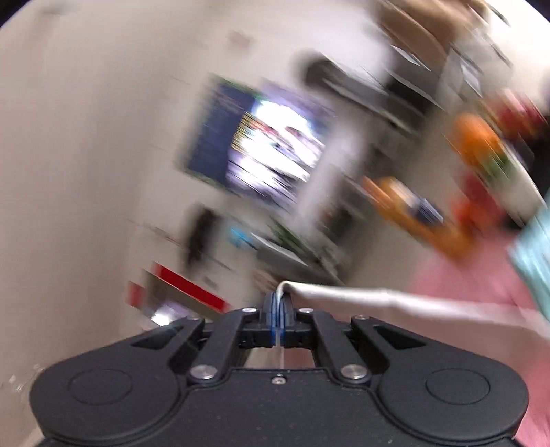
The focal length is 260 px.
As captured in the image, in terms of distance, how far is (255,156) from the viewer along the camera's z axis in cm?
242.7

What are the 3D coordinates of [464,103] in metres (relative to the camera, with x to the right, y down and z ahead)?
(1.355, -0.996, 1.330)

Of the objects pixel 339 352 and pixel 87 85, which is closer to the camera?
pixel 339 352

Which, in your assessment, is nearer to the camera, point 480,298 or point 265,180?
point 480,298

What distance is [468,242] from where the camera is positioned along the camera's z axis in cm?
45.7

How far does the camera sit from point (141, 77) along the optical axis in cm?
180.5

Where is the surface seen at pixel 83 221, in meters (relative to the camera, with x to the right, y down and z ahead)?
(-1.975, -0.176, 2.022)

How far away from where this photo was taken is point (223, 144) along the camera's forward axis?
243.3 cm

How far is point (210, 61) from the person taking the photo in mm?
2159

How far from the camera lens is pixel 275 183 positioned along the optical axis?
2480 mm

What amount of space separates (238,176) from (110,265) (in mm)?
1989

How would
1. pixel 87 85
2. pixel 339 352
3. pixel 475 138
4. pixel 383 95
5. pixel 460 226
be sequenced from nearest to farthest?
1. pixel 339 352
2. pixel 475 138
3. pixel 460 226
4. pixel 87 85
5. pixel 383 95

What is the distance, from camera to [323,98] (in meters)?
2.136

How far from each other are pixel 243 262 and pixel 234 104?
65.66 inches

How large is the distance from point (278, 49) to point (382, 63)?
1.020m

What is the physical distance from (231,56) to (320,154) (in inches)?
55.19

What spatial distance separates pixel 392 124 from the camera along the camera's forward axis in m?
1.989

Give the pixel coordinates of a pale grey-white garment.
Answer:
(361,297)
